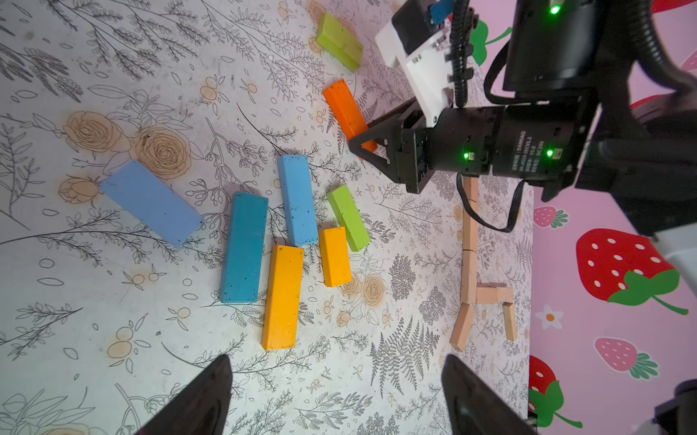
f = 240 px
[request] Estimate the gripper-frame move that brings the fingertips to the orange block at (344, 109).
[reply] It's 0.6 cm to the right, 7.3 cm up and 25.2 cm forward.
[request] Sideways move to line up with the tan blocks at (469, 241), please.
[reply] Looks like 24.2 cm to the right.
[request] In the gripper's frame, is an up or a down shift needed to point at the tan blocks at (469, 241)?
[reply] To aim directly at the tan blocks at (469, 241), the end effector must shift, in its own frame, down.
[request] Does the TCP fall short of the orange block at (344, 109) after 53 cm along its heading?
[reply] No
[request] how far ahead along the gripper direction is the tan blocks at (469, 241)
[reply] Roughly 32.7 cm ahead of the tips.
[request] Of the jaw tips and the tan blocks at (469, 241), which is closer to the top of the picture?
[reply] The tan blocks at (469, 241) is nearer the top of the picture than the jaw tips.
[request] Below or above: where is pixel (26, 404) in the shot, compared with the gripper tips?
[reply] In the shot, pixel (26, 404) is below the gripper tips.
